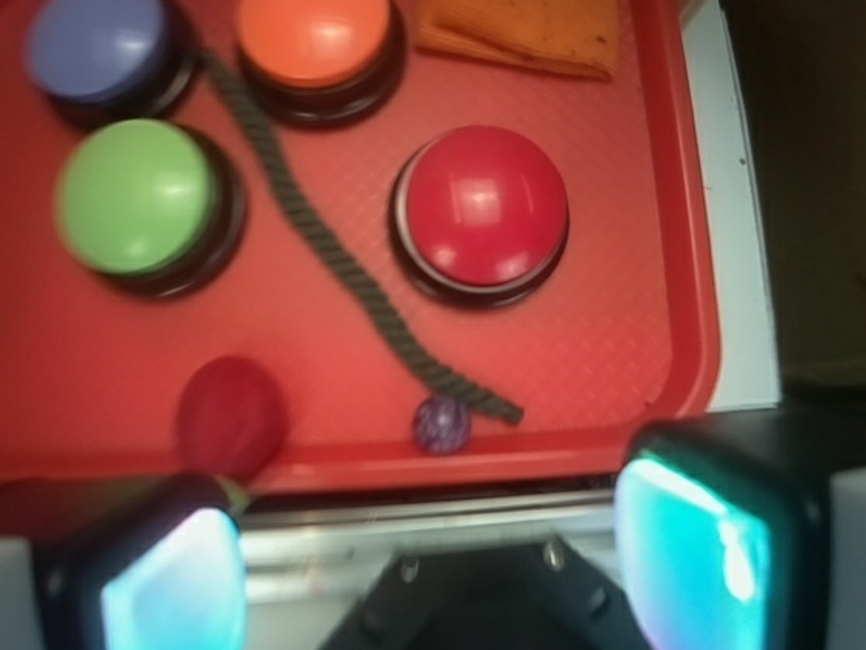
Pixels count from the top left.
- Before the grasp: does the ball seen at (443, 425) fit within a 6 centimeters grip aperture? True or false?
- true
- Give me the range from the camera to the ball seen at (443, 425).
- 223 millimeters, roughly.
